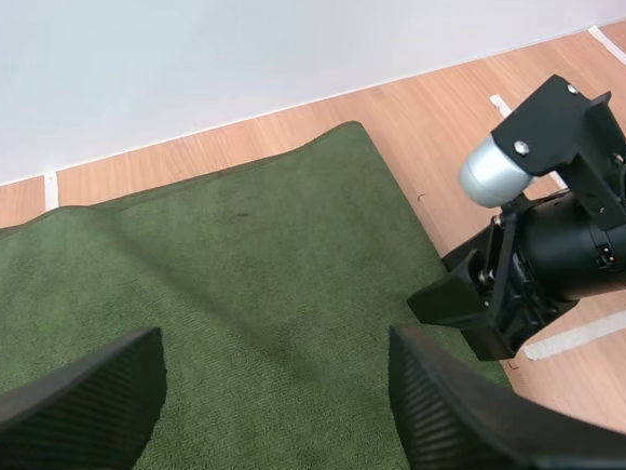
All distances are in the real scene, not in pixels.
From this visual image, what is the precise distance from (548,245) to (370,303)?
140mm

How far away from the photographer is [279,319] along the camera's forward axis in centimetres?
31.6

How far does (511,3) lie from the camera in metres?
0.414

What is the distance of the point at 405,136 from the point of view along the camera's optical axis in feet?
1.344

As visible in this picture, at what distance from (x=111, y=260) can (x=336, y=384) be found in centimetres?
20.8

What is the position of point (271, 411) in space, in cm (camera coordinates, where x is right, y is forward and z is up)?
(-2.8, 28.1, -11.9)

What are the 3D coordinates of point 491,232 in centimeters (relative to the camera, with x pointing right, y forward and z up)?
(10.3, 23.8, 0.1)

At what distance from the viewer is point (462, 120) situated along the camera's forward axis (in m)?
0.417

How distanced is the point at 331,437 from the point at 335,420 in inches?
0.40

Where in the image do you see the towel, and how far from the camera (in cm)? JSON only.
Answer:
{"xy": [228, 295], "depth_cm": 32.8}

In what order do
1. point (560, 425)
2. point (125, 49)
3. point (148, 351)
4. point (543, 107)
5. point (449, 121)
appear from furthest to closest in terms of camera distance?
point (449, 121)
point (125, 49)
point (543, 107)
point (148, 351)
point (560, 425)

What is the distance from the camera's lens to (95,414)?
8.9 cm

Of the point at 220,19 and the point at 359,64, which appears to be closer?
the point at 220,19

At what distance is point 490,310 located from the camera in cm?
21.8

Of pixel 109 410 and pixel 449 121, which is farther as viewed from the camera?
pixel 449 121

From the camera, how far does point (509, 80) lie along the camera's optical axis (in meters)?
0.443

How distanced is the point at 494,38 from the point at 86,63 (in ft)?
1.307

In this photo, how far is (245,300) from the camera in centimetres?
32.5
